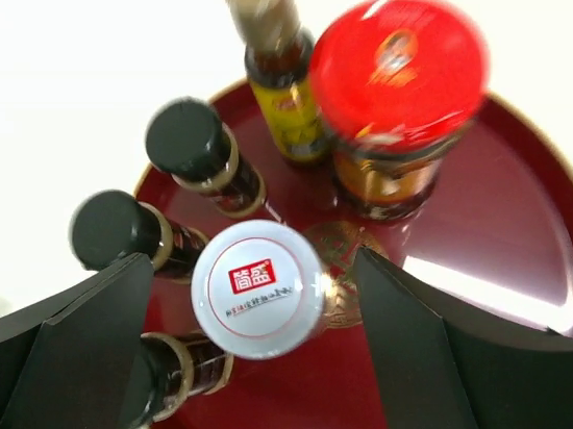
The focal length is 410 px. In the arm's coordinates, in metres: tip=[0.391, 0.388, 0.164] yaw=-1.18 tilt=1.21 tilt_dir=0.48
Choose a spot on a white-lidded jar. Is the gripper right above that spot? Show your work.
White-lidded jar: pixel (258, 289)
Spot straight below the gripper: (273, 276)
Offset right in the picture ≈ -0.007 m
Offset up in the picture ≈ -0.006 m
Picture right, in the arm's axes = (cos(yaw), sin(yaw)) = (cos(-1.18), sin(-1.18)) = (0.381, -0.925)
Picture up, in the arm's axes = (-sin(yaw), cos(yaw)) = (0.925, 0.381)
Move = offset right × picture right + offset up × picture up = -0.007 × (0.381, -0.925) + (-0.006) × (0.925, 0.381) = (-0.008, 0.004) m
Goal = tip + move = (0.391, 0.388) + (-0.008, 0.004) = (0.383, 0.392) m
Distance to move = √((-0.008)² + 0.004²) = 0.009 m
Lined up (within 0.02 m)? 0.009 < 0.02, so yes
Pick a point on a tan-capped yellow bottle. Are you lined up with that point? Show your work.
Tan-capped yellow bottle: pixel (269, 6)
Spot straight below the gripper: (273, 276)
Offset right in the picture ≈ 0.014 m
Offset up in the picture ≈ 0.092 m
Picture right, in the arm's axes = (cos(yaw), sin(yaw)) = (cos(-1.18), sin(-1.18)) = (0.381, -0.925)
Picture up, in the arm's axes = (-sin(yaw), cos(yaw)) = (0.925, 0.381)
Move = offset right × picture right + offset up × picture up = 0.014 × (0.381, -0.925) + 0.092 × (0.925, 0.381) = (0.090, 0.022) m
Goal = tip + move = (0.391, 0.388) + (0.090, 0.022) = (0.481, 0.410) m
Distance to move = √(0.090² + 0.022²) = 0.093 m
Lined up (within 0.02 m)? 0.093 ≥ 0.02, so no
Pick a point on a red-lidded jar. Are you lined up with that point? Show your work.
Red-lidded jar: pixel (399, 69)
Spot straight below the gripper: (273, 276)
Offset right in the picture ≈ 0.059 m
Offset up in the picture ≈ 0.067 m
Picture right, in the arm's axes = (cos(yaw), sin(yaw)) = (cos(-1.18), sin(-1.18)) = (0.381, -0.925)
Picture up, in the arm's axes = (-sin(yaw), cos(yaw)) = (0.925, 0.381)
Move = offset right × picture right + offset up × picture up = 0.059 × (0.381, -0.925) + 0.067 × (0.925, 0.381) = (0.084, -0.029) m
Goal = tip + move = (0.391, 0.388) + (0.084, -0.029) = (0.475, 0.359) m
Distance to move = √(0.084² + (-0.029)²) = 0.089 m
Lined up (within 0.02 m)? 0.089 ≥ 0.02, so no
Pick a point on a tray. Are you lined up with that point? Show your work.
Tray: pixel (514, 215)
Spot straight below the gripper: (273, 276)
Offset right in the picture ≈ 0.135 m
Offset up in the picture ≈ 0.046 m
Picture right, in the arm's axes = (cos(yaw), sin(yaw)) = (cos(-1.18), sin(-1.18)) = (0.381, -0.925)
Picture up, in the arm's axes = (-sin(yaw), cos(yaw)) = (0.925, 0.381)
Move = offset right × picture right + offset up × picture up = 0.135 × (0.381, -0.925) + 0.046 × (0.925, 0.381) = (0.094, -0.107) m
Goal = tip + move = (0.391, 0.388) + (0.094, -0.107) = (0.485, 0.281) m
Distance to move = √(0.094² + (-0.107)²) = 0.142 m
Lined up (within 0.02 m)? 0.142 ≥ 0.02, so no
